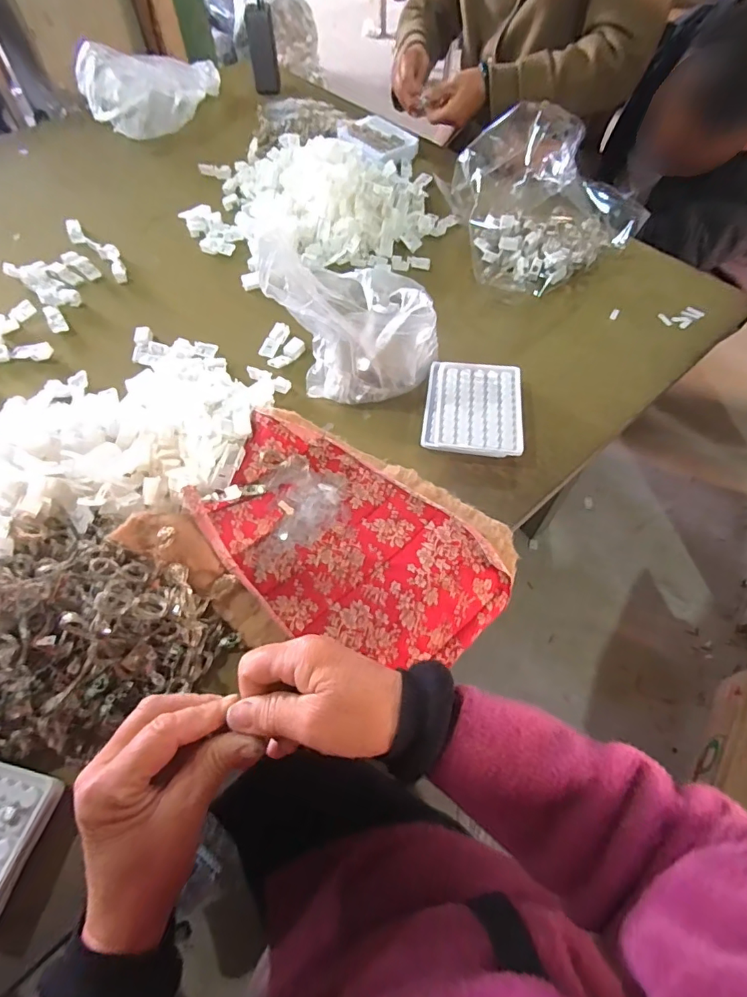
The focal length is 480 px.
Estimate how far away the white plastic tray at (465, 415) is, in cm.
55.9
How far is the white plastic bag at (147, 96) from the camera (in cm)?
92.6
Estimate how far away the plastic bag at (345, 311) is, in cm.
53.9
